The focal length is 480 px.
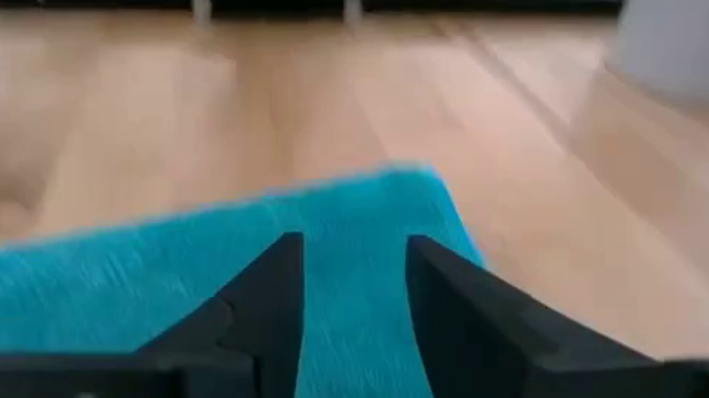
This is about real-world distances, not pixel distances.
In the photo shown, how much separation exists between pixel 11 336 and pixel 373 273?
0.359ft

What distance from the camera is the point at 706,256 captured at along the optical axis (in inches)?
7.82

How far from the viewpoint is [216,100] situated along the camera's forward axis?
23.9cm

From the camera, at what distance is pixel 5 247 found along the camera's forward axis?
0.483 feet

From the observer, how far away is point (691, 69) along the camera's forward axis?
30.6 cm

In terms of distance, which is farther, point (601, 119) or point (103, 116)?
point (601, 119)

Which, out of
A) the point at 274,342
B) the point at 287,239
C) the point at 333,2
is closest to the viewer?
the point at 274,342

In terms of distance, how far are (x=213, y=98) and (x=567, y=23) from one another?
312 mm

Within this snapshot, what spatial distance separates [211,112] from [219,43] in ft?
0.274

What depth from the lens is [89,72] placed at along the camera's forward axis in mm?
244

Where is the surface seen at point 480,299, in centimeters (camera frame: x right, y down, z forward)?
(2.0, 1.6, 7.8)

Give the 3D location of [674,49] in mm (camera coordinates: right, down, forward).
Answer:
(191, -90, 304)

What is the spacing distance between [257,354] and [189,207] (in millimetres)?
125

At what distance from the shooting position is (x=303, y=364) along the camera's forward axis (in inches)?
5.27

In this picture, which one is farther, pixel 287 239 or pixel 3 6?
pixel 3 6

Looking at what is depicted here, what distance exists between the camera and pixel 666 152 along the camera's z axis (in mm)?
259

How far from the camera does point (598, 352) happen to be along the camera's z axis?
64 mm

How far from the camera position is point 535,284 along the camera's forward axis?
173 mm

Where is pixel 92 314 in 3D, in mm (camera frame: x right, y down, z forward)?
(-77, 34, 136)

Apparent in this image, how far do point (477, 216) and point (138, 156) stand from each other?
14.2 cm

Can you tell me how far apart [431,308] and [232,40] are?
25.7 cm

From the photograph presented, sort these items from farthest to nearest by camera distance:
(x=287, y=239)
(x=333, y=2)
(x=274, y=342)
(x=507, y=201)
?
1. (x=333, y=2)
2. (x=507, y=201)
3. (x=287, y=239)
4. (x=274, y=342)

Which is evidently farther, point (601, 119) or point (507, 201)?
point (601, 119)
